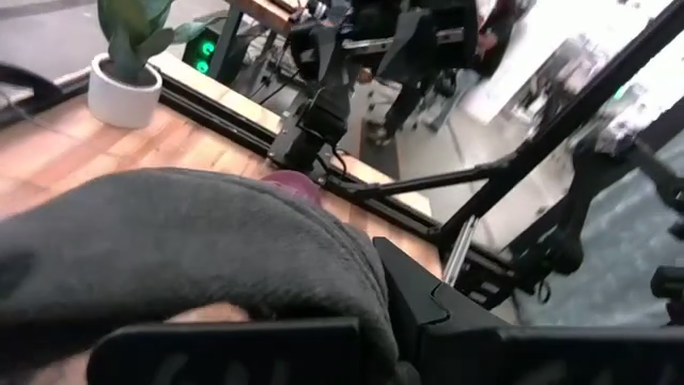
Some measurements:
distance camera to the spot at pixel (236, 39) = 1749mm
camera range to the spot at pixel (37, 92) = 489mm
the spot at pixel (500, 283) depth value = 844mm
